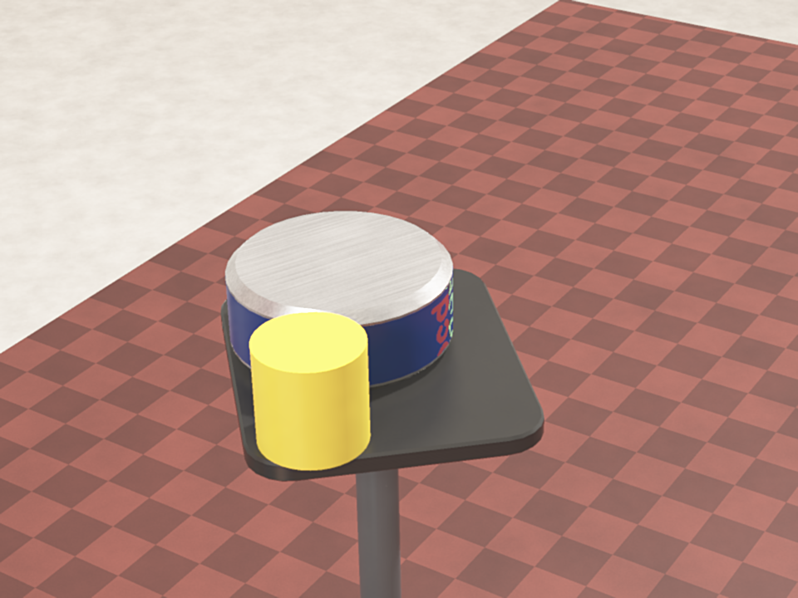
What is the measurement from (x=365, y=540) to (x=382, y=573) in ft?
0.06

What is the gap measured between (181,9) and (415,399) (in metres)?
3.27

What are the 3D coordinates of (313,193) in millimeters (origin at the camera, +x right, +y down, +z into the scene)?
(-62, -77, 1222)

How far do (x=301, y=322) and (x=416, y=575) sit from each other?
0.30 metres

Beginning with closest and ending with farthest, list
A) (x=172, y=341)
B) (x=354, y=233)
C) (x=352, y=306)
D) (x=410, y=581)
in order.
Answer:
(x=352, y=306)
(x=354, y=233)
(x=410, y=581)
(x=172, y=341)

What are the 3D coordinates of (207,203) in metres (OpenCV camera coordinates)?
(-0.334, -0.167, 2.921)

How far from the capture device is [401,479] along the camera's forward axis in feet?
3.01

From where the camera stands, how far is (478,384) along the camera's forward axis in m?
0.61

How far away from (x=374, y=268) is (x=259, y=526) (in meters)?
0.30

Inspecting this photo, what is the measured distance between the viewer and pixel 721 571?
844mm

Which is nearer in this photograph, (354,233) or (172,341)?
(354,233)

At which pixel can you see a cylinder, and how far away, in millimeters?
(311, 389), 551 millimeters

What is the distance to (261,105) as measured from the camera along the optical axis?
328.3 cm

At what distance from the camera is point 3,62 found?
11.492 feet

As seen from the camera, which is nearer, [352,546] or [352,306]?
[352,306]

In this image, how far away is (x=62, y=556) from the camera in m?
0.86

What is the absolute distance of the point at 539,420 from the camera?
1.939 ft

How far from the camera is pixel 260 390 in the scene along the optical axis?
1.842 ft
